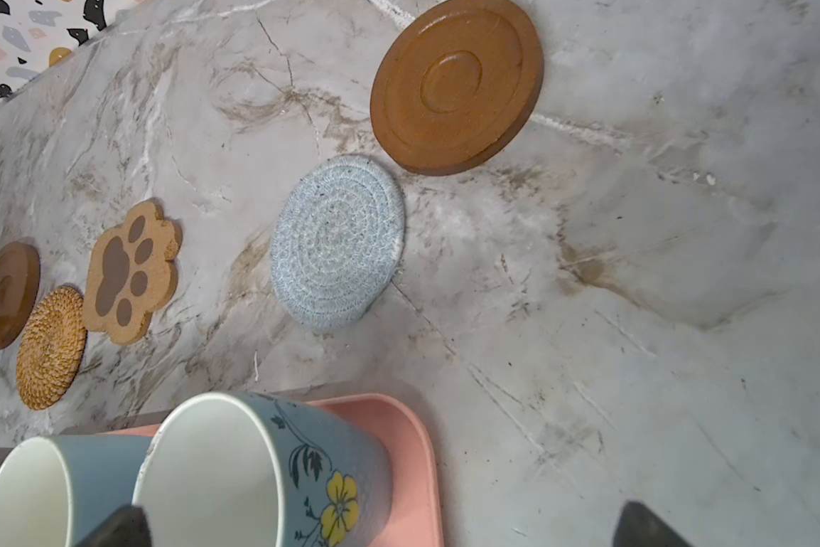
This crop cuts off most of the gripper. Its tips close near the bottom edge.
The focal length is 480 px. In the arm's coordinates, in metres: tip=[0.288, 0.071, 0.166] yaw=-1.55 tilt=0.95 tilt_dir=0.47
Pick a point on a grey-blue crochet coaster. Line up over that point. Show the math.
Grey-blue crochet coaster: pixel (342, 222)
Where the gripper would land: (548, 482)
Gap right in the image ≈ -0.109 m
Gap up in the image ≈ 0.140 m
Image right, in the arm's axes = (cos(yaw), sin(yaw)) = (cos(-1.55), sin(-1.55)) = (0.021, -1.000)
Image up, in the arm's axes = (-sin(yaw), cos(yaw)) = (1.000, 0.021)
Move = gap right × image right + gap up × image up = -0.109 × (0.021, -1.000) + 0.140 × (1.000, 0.021) = (0.138, 0.112) m
Target = tip + move = (0.288, 0.071) + (0.138, 0.112) = (0.426, 0.183) m
Distance to move = √(0.138² + 0.112²) = 0.178 m
Lined up before moving (within 0.02 m)? 0.178 ≥ 0.02, so no
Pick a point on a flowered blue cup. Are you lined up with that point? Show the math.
Flowered blue cup: pixel (299, 457)
Where the gripper would land: (548, 482)
Gap right in the image ≈ -0.066 m
Gap up in the image ≈ 0.011 m
Image right, in the arm's axes = (cos(yaw), sin(yaw)) = (cos(-1.55), sin(-1.55)) = (0.021, -1.000)
Image up, in the arm's axes = (-sin(yaw), cos(yaw)) = (1.000, 0.021)
Move = gap right × image right + gap up × image up = -0.066 × (0.021, -1.000) + 0.011 × (1.000, 0.021) = (0.010, 0.066) m
Target = tip + move = (0.288, 0.071) + (0.010, 0.066) = (0.298, 0.137) m
Distance to move = √(0.010² + 0.066²) = 0.067 m
Lined up (within 0.02 m)? 0.067 ≥ 0.02, so no
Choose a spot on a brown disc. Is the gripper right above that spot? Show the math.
Brown disc: pixel (460, 75)
Where the gripper would land: (548, 482)
Gap right in the image ≈ -0.025 m
Gap up in the image ≈ 0.213 m
Image right, in the arm's axes = (cos(yaw), sin(yaw)) = (cos(-1.55), sin(-1.55)) = (0.021, -1.000)
Image up, in the arm's axes = (-sin(yaw), cos(yaw)) = (1.000, 0.021)
Move = gap right × image right + gap up × image up = -0.025 × (0.021, -1.000) + 0.213 × (1.000, 0.021) = (0.212, 0.029) m
Target = tip + move = (0.288, 0.071) + (0.212, 0.029) = (0.500, 0.100) m
Distance to move = √(0.212² + 0.029²) = 0.214 m
Lined up (within 0.02 m)? 0.214 ≥ 0.02, so no
